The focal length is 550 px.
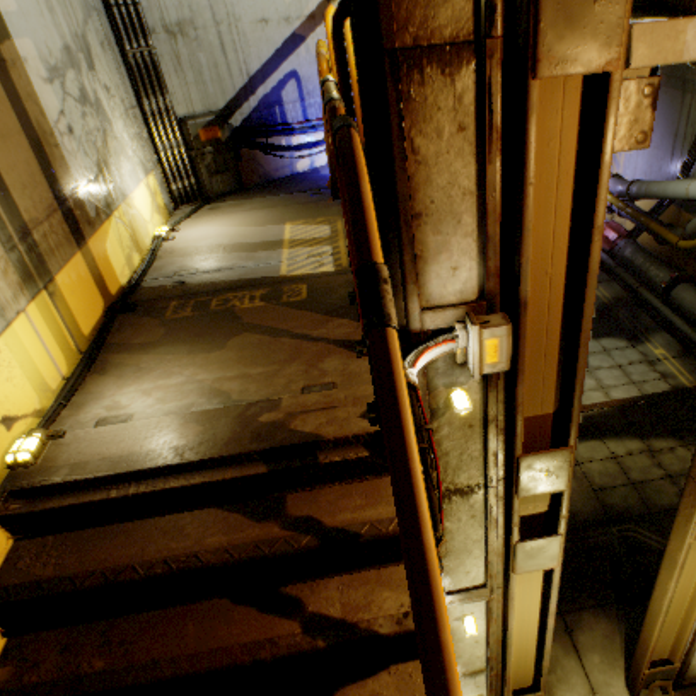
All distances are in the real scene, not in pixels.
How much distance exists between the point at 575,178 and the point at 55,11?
13.0 ft

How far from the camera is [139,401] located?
10.6ft

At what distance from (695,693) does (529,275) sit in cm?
678

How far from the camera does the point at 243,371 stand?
3346 mm

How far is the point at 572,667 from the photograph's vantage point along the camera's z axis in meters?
6.84

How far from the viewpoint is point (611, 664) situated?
266 inches

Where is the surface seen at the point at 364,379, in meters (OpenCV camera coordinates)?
(0.11, 0.19, 3.07)

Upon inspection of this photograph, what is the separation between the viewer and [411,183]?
3.04 meters

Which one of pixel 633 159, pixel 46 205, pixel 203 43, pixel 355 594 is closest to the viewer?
pixel 355 594

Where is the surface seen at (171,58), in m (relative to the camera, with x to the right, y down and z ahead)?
(-1.69, -2.82, 6.09)

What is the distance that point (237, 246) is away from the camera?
5219 millimetres

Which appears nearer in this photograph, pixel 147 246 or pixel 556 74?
pixel 556 74

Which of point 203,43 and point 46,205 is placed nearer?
point 46,205

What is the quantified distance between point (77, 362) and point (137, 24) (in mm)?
3686

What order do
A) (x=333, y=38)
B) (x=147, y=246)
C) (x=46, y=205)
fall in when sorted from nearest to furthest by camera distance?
(x=333, y=38)
(x=46, y=205)
(x=147, y=246)

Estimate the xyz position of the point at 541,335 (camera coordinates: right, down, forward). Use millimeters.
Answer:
(1351, -76, 3654)

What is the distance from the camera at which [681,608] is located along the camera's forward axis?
5.55 m

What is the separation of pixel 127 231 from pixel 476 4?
3.47m

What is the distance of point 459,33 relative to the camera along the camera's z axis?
2.71 m

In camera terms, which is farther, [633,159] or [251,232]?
[633,159]

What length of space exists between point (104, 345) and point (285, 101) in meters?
4.27

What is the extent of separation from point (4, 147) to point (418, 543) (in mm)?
3435

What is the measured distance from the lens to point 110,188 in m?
4.89
